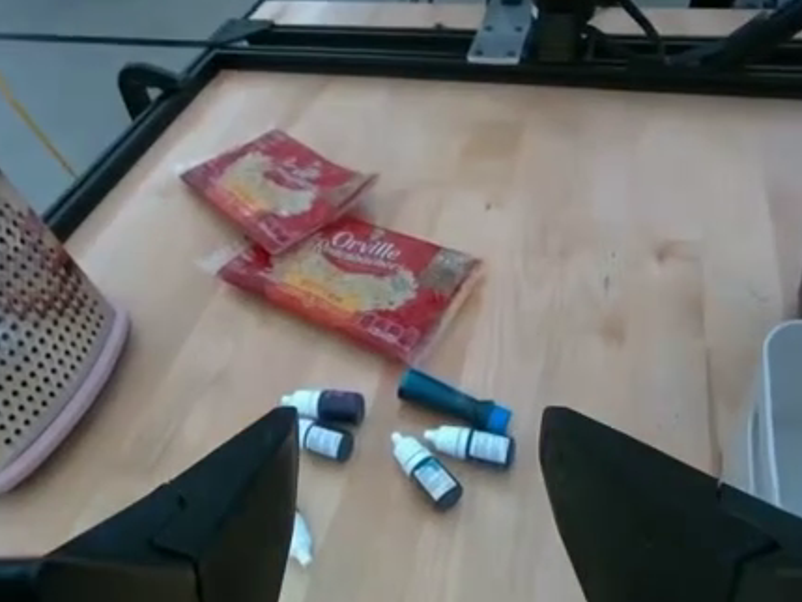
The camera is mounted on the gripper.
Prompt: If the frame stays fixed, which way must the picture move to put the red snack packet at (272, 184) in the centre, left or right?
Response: right

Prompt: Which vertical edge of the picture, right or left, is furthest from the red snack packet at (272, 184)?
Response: right

